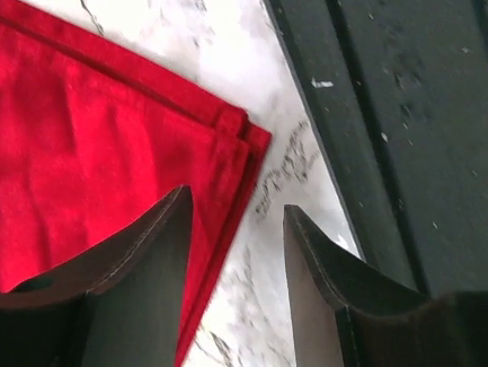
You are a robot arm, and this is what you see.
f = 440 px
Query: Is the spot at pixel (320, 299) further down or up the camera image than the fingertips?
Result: down
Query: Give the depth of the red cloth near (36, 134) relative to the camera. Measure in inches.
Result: 6.9
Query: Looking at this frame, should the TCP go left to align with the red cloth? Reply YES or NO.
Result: YES
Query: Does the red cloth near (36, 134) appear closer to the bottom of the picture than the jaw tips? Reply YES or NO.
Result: NO
